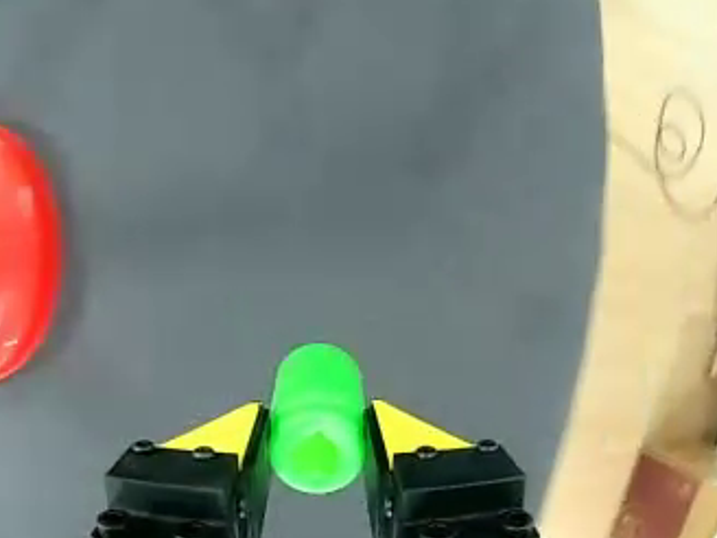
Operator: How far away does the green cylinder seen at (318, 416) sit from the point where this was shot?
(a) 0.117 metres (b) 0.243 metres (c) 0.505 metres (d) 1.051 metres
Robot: a
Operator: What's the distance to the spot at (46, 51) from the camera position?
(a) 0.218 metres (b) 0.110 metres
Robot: a
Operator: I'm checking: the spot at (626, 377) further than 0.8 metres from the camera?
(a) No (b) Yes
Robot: b
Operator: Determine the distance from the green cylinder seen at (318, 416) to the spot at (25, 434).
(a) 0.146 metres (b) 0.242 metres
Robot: b
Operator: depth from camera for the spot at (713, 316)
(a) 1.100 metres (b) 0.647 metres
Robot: a
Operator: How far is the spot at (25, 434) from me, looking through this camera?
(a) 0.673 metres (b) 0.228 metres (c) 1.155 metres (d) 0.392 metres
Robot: b
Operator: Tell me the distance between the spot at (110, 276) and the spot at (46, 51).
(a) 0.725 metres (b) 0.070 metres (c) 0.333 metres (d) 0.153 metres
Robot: d
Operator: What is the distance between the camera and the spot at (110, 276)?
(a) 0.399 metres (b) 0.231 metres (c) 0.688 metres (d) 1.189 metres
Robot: b
